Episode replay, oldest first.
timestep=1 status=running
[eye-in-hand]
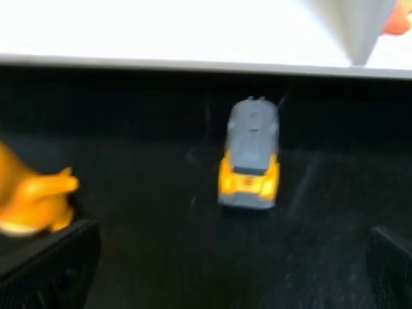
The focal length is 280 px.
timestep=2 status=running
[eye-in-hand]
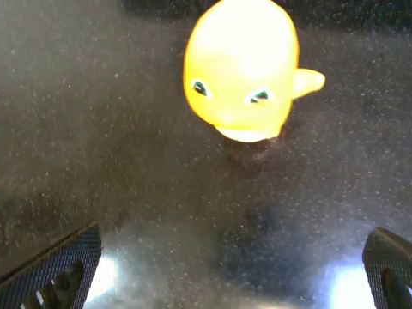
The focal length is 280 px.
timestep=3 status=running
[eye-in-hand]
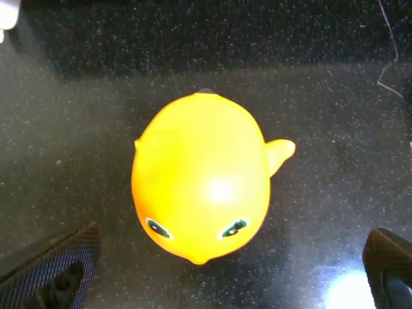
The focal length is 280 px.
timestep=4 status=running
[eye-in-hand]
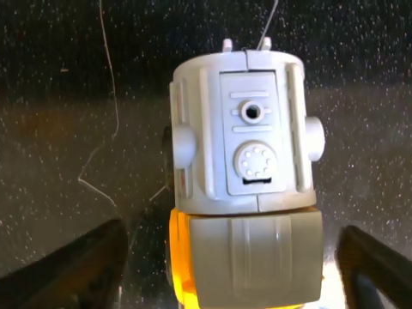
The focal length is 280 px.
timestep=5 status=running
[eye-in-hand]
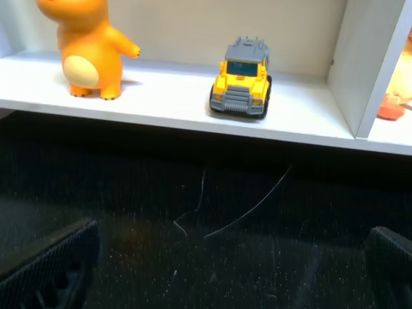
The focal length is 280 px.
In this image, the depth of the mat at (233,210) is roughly 0.317 m.
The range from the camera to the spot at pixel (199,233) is 0.290 m.
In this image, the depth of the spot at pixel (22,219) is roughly 0.303 m.
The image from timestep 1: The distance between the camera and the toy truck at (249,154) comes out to 0.260 m.
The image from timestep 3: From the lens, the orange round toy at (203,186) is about 0.097 m away.
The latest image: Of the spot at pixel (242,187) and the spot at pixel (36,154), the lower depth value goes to the spot at pixel (242,187).
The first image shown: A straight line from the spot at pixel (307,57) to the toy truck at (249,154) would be 0.127 m long.
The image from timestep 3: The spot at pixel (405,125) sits 0.228 m from the camera.
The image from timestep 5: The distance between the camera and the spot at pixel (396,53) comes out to 0.230 m.
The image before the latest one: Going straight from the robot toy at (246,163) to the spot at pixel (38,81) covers 0.130 m.
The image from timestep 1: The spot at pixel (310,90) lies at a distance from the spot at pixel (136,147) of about 0.251 m.
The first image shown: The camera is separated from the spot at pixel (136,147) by 0.357 m.
